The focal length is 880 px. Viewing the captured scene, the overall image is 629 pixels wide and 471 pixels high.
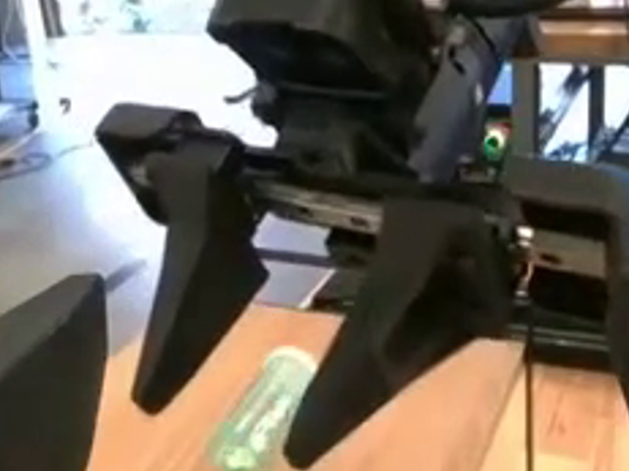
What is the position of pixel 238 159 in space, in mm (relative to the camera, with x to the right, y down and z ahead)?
(-26, -26, 290)

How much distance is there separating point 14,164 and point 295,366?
147.44 inches

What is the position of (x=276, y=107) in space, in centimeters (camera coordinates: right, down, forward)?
(-1.3, -4.2, 28.8)

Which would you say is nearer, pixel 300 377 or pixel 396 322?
pixel 396 322

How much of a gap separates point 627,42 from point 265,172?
1681mm

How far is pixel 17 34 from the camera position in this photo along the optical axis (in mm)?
4469

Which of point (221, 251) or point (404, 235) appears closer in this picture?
point (404, 235)

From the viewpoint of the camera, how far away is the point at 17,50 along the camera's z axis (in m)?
4.60

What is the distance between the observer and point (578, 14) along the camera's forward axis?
1.95 m

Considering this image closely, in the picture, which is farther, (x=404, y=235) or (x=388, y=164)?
(x=388, y=164)

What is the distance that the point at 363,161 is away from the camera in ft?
0.90

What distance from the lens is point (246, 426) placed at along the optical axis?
0.40 meters

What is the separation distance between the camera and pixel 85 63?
4.87 meters

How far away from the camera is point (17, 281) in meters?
2.80

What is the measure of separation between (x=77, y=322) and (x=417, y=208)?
166mm

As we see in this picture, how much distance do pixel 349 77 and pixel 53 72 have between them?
15.727 ft

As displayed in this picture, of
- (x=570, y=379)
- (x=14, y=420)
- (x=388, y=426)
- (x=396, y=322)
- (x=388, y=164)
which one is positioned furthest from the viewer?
(x=570, y=379)

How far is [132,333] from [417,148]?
2.28 m

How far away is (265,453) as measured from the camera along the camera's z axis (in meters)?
0.38

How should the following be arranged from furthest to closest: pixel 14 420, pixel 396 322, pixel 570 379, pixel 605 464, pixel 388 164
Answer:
1. pixel 570 379
2. pixel 605 464
3. pixel 388 164
4. pixel 396 322
5. pixel 14 420

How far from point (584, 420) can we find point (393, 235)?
0.43 m

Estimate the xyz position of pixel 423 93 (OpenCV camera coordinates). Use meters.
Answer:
(0.033, -0.044, 0.269)

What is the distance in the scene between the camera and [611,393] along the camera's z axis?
658mm
